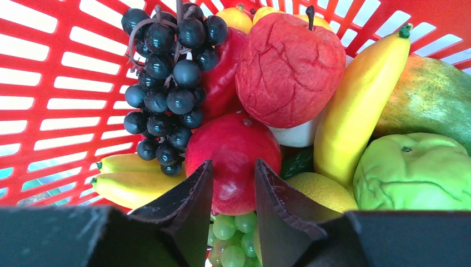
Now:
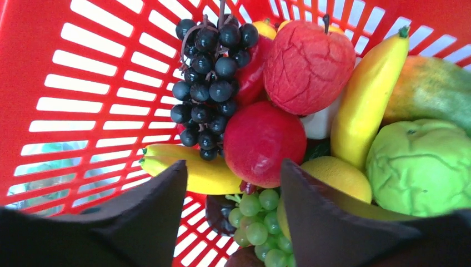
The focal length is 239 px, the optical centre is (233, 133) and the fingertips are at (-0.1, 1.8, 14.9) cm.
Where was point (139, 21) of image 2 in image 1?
[66, 12]
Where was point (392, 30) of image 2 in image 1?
[388, 25]
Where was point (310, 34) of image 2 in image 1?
[292, 32]
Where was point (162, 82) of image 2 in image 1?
[113, 85]
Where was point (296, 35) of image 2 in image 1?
[275, 35]
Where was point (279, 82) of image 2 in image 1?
[256, 93]
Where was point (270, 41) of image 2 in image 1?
[243, 37]
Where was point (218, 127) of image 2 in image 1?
[180, 141]
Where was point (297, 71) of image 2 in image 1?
[279, 80]
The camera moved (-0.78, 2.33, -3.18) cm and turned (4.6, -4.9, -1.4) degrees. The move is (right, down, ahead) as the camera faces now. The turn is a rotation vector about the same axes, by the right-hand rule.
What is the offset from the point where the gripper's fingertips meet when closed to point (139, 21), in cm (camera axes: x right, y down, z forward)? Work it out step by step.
Same point in image 1: (66, 12)
Lens distortion: small
Without the rotation = (66, 12) rotated by (-4.6, 4.9, 1.4) degrees = (102, 37)
Shift in x = 102 − 139 = -37 px
Pixels from centre = 102 − 233 = -131 px
Depth = (focal length × move right − pixels from centre × move ahead) ÷ shift = (239 × (-0.78) − (-131) × (-3.18)) ÷ (-37) = (-186.42 − 416.58) ÷ (-37) = -603 ÷ (-37) = 16.3 cm
Right of the camera = (x − centre x) × depth ÷ focal length = (139 − 233) × 16.3 ÷ 239 = -6.4 cm
Down from the camera = (y − centre y) × depth ÷ focal length = (21 − 133) × 16.3 ÷ 239 = -7.6 cm
From the fingertips = (right, down, depth) − fingertips = (-6.4, -7.6, 16.3) − (-0.1, 1.8, 14.9) = (-6.3, -9.4, 1.4) cm
Would the fingertips close on that exact spot? no
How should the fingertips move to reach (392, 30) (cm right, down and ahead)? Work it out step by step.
Same point in image 1: (388, 25)
Lens distortion: small
Without the rotation = (388, 25) rotated by (-4.6, 4.9, 1.4) degrees = (415, 46)
Shift in x = 415 − 392 = 23 px
Pixels from centre = 415 − 233 = 182 px
Depth = (focal length × move right − pixels from centre × move ahead) ÷ shift = (239 × (-0.78) − 182 × (-3.18)) ÷ 23 = (-186.42 − (-578.76)) ÷ 23 = 392.34 ÷ 23 = 17.1 cm
Right of the camera ≈ 11.6 cm
Down from the camera ≈ -7.5 cm
From the fingertips = (right, down, depth) − fingertips = (11.6, -7.5, 17.1) − (-0.1, 1.8, 14.9) = (11.7, -9.3, 2.2) cm
Would the fingertips close on that exact spot? no
